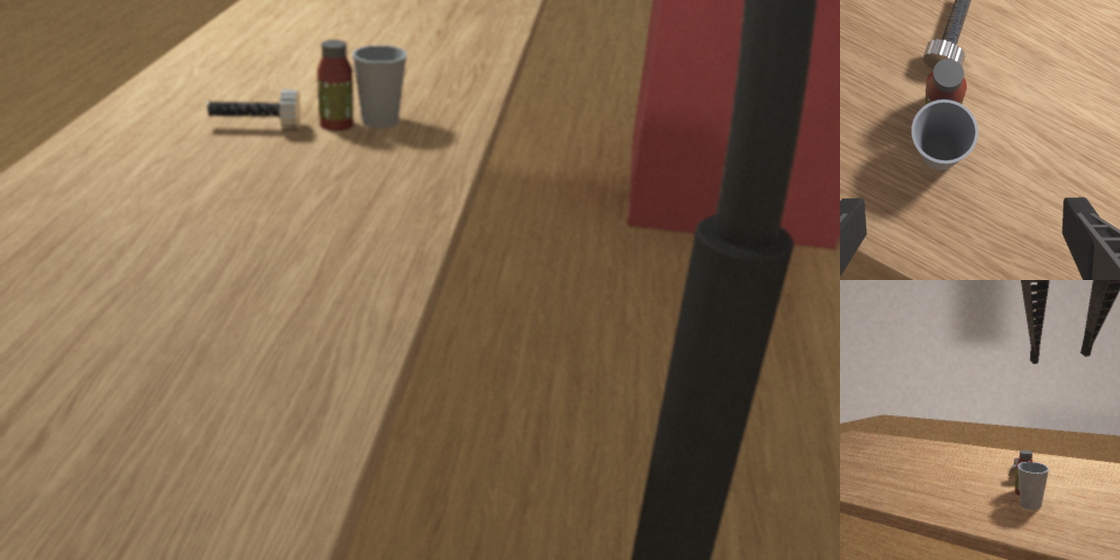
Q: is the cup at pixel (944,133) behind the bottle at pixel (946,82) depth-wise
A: Yes
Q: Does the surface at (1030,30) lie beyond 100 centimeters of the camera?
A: No
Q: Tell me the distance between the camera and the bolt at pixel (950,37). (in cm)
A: Seen from the camera, the bolt at pixel (950,37) lies at a depth of 47 centimeters.
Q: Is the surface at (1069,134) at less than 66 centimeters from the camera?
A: Yes
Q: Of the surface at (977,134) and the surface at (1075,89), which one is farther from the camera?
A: Of the two, the surface at (1075,89) and the surface at (977,134), the farther is the surface at (1075,89).
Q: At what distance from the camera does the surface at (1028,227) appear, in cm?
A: The range from the camera to the surface at (1028,227) is 46 centimeters.
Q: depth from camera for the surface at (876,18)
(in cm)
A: The z-distance from the camera to the surface at (876,18) is 50 centimeters.
